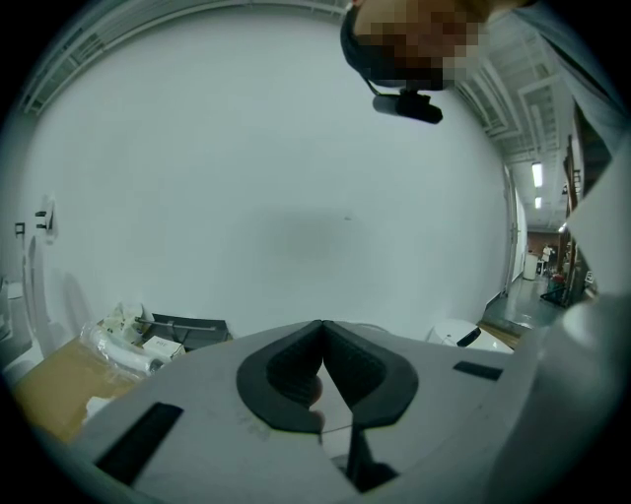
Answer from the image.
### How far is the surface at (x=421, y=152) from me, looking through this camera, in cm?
55.0 cm.

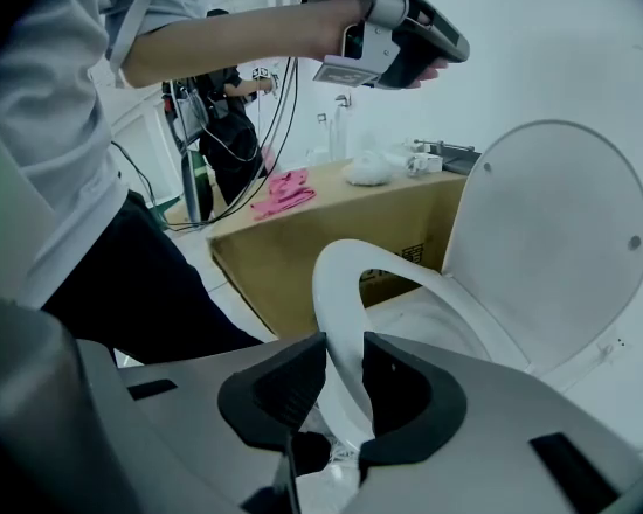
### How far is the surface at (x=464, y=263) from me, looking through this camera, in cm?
33.8 cm.

